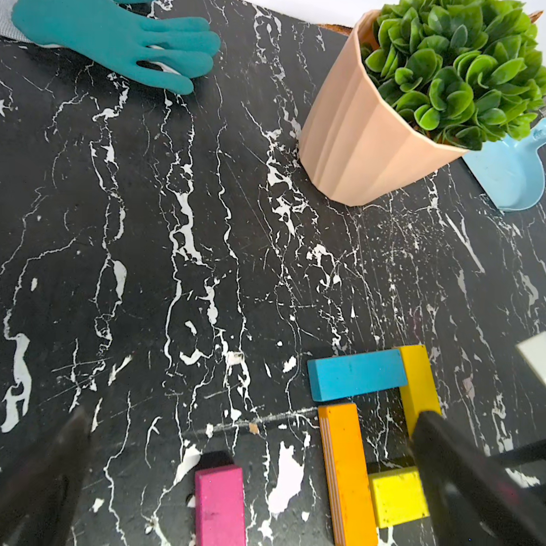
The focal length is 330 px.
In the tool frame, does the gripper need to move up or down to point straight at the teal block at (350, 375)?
Down.

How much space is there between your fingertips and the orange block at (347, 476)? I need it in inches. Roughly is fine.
8 in.

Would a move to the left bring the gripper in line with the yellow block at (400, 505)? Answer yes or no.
No.

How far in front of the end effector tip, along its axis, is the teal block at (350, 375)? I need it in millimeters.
135 mm.

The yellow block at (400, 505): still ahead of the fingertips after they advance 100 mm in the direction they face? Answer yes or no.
No.

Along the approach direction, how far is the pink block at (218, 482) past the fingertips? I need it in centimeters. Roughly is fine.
6 cm.

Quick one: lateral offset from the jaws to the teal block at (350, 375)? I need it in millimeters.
Right by 78 mm.

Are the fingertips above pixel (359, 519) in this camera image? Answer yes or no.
Yes.

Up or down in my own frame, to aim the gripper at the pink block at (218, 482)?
Down.

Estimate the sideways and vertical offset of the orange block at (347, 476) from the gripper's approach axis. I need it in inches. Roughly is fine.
Right by 3 in, down by 6 in.

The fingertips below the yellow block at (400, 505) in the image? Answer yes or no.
No.

